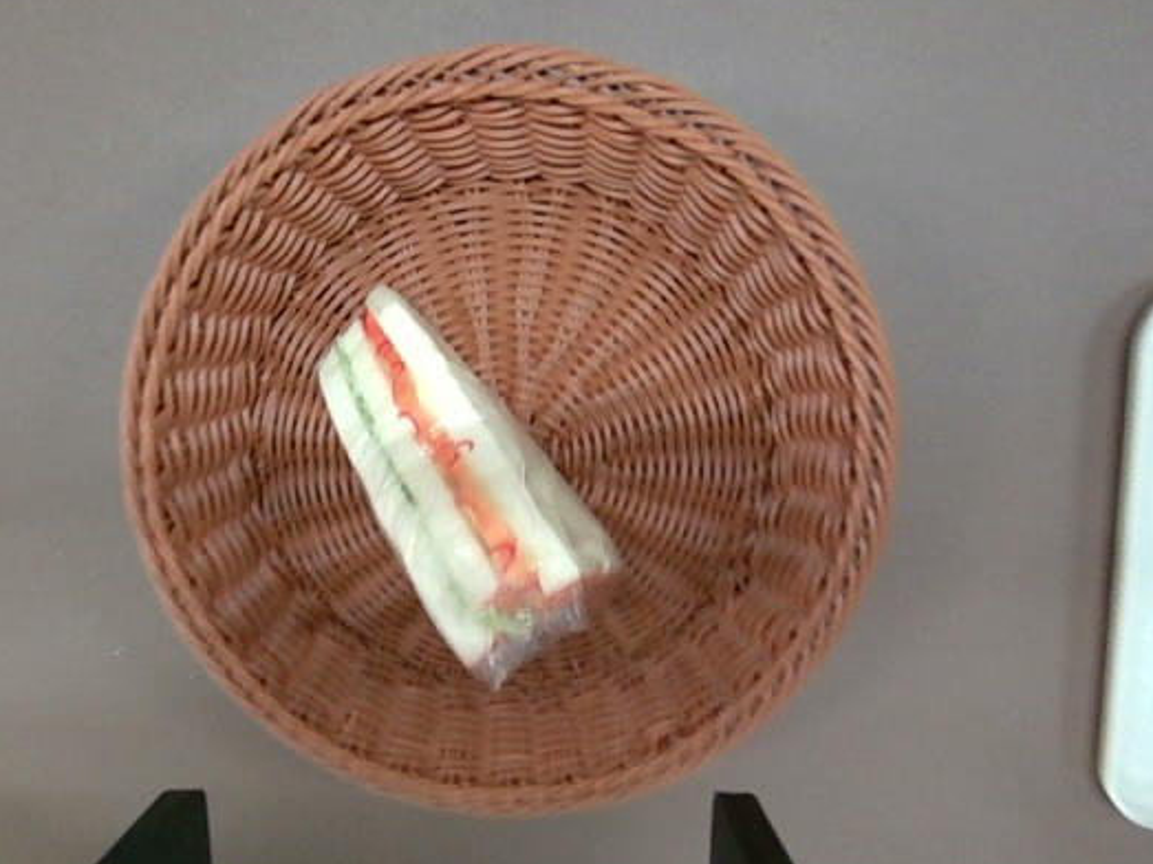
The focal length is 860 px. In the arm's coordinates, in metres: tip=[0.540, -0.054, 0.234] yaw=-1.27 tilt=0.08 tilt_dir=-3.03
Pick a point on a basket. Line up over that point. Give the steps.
Basket: pixel (625, 261)
Where the gripper would land: (493, 624)
Error right in the picture ≈ 0.049 m
Error up in the picture ≈ 0.111 m
Picture right, in the arm's axes = (cos(yaw), sin(yaw)) = (cos(-1.27), sin(-1.27)) = (0.296, -0.955)
Picture up, in the arm's axes = (-sin(yaw), cos(yaw)) = (0.955, 0.296)
Move = error right × picture right + error up × picture up = 0.049 × (0.296, -0.955) + 0.111 × (0.955, 0.296) = (0.121, -0.014) m
Goal = tip + move = (0.540, -0.054) + (0.121, -0.014) = (0.661, -0.068) m
Length of the move = √(0.121² + (-0.014)²) = 0.122 m
Lined up before moving (within 0.02 m)? 0.122 ≥ 0.02, so no
